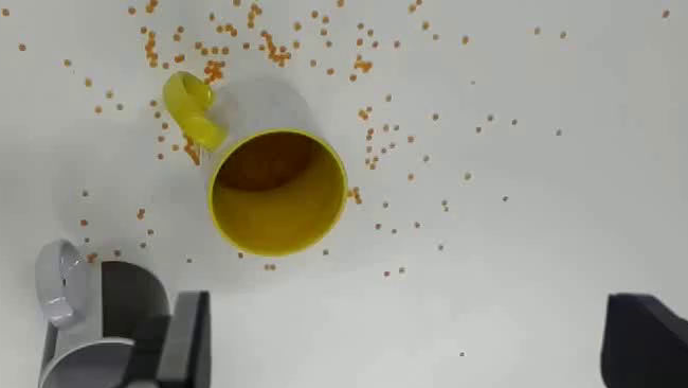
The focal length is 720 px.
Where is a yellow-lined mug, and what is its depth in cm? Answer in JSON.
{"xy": [274, 174], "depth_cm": 50.1}
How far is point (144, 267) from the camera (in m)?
0.53
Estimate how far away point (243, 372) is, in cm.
59.0
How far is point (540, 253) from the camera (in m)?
0.59
